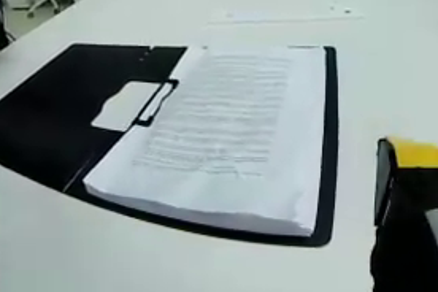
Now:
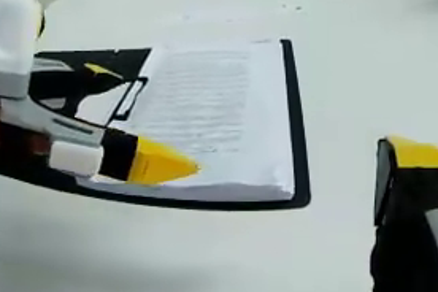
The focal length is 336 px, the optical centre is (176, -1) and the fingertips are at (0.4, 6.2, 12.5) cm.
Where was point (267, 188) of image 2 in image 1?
[284, 223]
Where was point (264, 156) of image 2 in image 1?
[288, 183]
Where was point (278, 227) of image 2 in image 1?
[294, 265]
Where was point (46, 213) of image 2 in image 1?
[54, 217]
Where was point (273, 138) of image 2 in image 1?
[301, 163]
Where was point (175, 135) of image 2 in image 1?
[196, 150]
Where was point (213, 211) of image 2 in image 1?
[226, 240]
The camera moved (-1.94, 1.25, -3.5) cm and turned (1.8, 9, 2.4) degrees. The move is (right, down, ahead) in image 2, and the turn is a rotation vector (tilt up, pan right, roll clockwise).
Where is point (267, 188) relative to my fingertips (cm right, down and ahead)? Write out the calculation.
Match in image 1: (284, 223)
Lens distortion: too large to triangulate
Depth by eye ≈ 24.8 cm
Right of the camera ≈ 7.7 cm
Down from the camera ≈ 16.3 cm
Offset = (right, down, depth) − fingertips = (7.7, 16.3, 24.8) − (0.4, 6.2, 12.5) = (7.3, 10.1, 12.3) cm
Would closing now pinch that exact spot? no
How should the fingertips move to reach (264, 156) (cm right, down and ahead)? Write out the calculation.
Match in image 1: (288, 183)
Lens distortion: too large to triangulate
Depth by eye ≈ 28.5 cm
Right of the camera ≈ 8.2 cm
Down from the camera ≈ 14.8 cm
Offset = (right, down, depth) − fingertips = (8.2, 14.8, 28.5) − (0.4, 6.2, 12.5) = (7.8, 8.6, 16.0) cm
Would closing now pinch that exact spot? no
